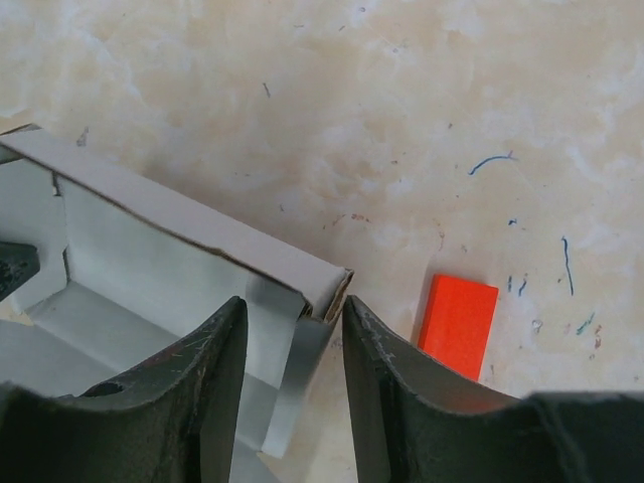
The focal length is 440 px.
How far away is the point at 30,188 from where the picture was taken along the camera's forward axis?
153 mm

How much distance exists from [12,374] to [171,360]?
0.149m

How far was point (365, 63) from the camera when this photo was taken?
0.643 ft

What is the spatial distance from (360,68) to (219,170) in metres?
0.078

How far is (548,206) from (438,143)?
54 mm

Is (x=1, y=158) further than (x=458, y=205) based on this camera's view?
No

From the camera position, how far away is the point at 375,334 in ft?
0.346

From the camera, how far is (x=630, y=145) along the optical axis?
188mm

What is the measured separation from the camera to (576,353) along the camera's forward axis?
0.186 meters

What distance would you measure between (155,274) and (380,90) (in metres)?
0.125

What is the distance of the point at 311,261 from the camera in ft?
0.446

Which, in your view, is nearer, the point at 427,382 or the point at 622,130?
the point at 427,382

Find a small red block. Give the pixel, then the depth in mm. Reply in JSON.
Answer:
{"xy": [459, 325], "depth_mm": 177}

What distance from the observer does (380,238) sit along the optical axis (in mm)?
193

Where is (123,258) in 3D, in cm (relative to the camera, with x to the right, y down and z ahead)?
(-8.0, 0.7, 17.2)

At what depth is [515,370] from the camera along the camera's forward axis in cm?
18.7

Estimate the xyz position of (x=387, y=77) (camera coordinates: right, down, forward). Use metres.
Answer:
(0.029, -0.073, 0.195)

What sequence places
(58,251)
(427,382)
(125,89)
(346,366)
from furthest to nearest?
(125,89)
(58,251)
(346,366)
(427,382)
